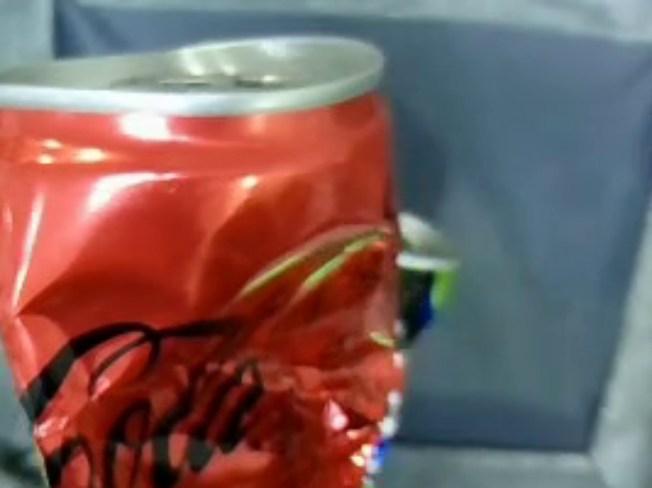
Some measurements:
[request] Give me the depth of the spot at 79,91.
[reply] roughly 9.2 cm
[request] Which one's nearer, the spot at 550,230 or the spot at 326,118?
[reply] the spot at 326,118
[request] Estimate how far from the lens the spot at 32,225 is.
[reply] roughly 9.5 cm
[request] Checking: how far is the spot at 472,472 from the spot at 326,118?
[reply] roughly 26.4 cm
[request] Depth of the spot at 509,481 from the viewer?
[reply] roughly 33.6 cm
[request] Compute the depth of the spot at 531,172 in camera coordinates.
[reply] roughly 29.6 cm
